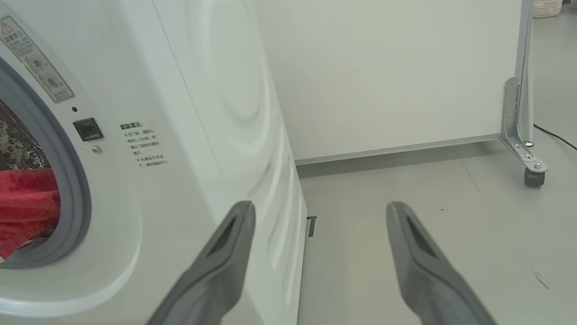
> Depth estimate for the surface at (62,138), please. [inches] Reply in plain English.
Roughly 13.8 in from the viewpoint.
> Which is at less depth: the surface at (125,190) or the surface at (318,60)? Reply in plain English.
the surface at (125,190)
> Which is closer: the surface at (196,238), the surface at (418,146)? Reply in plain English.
The surface at (196,238) is nearer.
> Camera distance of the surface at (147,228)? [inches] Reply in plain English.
14.6 in from the camera.
